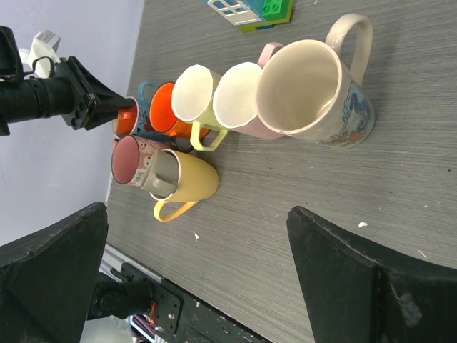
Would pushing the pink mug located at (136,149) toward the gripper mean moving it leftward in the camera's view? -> No.
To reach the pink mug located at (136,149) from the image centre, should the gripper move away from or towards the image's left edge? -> Towards.
